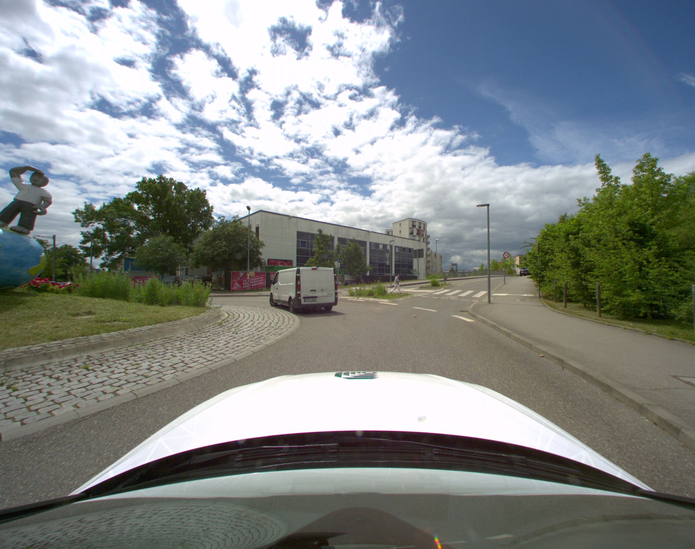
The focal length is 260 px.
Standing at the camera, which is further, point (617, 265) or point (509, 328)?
point (617, 265)

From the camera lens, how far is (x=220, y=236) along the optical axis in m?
25.9

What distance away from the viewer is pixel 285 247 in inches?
1453

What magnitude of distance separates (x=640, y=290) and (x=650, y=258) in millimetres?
1231

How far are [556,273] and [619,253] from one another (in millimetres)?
4238

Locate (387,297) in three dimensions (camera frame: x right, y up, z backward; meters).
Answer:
(2.31, -1.55, -16.88)

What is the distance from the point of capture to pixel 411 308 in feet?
40.5

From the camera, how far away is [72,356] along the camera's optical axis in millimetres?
4499

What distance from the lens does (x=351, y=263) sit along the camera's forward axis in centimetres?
3752

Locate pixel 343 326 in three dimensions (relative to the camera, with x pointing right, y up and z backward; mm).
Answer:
(-251, -1582, -7800)

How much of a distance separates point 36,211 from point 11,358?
6344 millimetres

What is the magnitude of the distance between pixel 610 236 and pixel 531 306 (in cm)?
400

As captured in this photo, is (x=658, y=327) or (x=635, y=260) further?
(x=635, y=260)

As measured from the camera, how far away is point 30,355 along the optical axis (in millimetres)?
4176

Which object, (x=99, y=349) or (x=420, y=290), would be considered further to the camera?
(x=420, y=290)

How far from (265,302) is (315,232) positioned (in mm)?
25518

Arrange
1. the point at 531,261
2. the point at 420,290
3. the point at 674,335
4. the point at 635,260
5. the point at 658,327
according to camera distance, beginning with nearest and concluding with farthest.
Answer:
the point at 674,335 < the point at 658,327 < the point at 635,260 < the point at 531,261 < the point at 420,290

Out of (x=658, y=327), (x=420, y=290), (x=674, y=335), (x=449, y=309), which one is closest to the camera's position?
(x=674, y=335)

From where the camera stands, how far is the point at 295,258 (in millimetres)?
38078

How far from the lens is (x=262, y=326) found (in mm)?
7693

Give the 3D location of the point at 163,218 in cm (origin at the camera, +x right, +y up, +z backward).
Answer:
(-2541, 716, -3496)

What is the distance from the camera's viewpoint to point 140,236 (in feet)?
117

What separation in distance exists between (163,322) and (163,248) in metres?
27.6
